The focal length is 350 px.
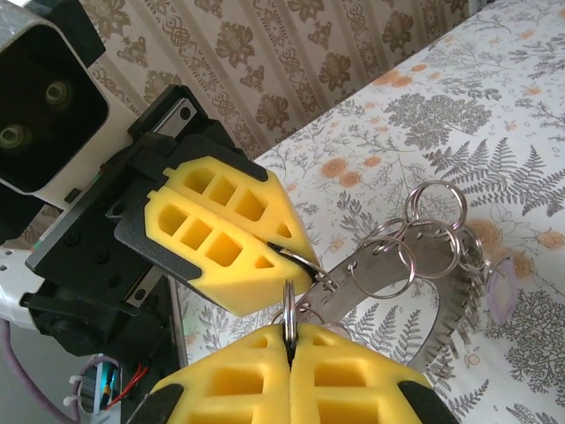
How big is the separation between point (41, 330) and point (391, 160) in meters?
0.426

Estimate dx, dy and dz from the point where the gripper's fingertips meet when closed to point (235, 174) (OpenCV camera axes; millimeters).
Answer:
(-20, -50, 37)

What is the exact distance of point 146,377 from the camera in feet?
1.233

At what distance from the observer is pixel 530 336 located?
25.4 centimetres

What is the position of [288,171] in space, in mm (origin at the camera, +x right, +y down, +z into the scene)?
(5, -62, 533)

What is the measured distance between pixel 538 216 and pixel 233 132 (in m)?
0.496

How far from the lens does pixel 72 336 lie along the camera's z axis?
1.040 feet

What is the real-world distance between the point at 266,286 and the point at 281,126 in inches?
23.25

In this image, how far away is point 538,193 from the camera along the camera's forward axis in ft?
1.069

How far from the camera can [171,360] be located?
378 millimetres

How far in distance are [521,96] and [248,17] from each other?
1.357 ft

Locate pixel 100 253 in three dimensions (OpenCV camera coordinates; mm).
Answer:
(-76, 17, 141)

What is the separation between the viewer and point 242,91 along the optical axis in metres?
0.615

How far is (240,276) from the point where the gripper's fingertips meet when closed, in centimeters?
3.0

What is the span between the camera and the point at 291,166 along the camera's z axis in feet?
1.768

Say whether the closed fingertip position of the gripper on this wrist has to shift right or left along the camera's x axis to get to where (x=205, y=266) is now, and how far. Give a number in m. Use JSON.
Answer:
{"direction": "left", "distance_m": 0.028}

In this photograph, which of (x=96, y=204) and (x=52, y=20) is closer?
(x=52, y=20)

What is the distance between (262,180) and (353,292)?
0.053m

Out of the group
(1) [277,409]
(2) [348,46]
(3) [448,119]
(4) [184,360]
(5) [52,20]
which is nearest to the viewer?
(1) [277,409]

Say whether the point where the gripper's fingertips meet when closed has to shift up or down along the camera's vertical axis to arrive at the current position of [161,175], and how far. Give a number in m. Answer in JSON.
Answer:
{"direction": "up", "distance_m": 0.050}

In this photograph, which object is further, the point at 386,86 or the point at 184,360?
the point at 386,86

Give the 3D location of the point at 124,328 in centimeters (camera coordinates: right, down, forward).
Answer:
(-16.9, 12.2, 36.0)

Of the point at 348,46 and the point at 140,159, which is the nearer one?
the point at 140,159

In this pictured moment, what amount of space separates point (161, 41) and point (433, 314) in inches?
20.91

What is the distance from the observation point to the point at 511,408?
232mm

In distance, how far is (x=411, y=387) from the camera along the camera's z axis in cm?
6.1

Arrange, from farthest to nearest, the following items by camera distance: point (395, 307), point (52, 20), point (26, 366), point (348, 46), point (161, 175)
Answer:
point (348, 46), point (26, 366), point (395, 307), point (161, 175), point (52, 20)
